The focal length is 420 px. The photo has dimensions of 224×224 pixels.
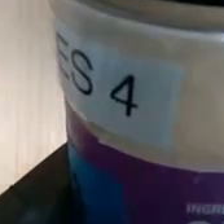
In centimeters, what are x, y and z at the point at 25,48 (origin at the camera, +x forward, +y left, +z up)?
(16.2, 3.3, 2.5)

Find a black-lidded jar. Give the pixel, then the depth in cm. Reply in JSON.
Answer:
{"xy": [202, 99], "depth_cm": 5.2}

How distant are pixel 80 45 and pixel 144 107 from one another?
0.012m

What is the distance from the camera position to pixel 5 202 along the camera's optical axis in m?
0.072

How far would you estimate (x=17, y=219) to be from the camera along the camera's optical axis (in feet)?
0.215

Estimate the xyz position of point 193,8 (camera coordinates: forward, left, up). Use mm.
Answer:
(47, -9, 12)

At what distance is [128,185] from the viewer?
6.3 cm

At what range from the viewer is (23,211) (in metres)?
0.068

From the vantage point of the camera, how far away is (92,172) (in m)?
0.067

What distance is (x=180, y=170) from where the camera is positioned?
0.058 m

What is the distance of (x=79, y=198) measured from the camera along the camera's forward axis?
76mm

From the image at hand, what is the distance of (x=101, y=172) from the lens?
0.065 m
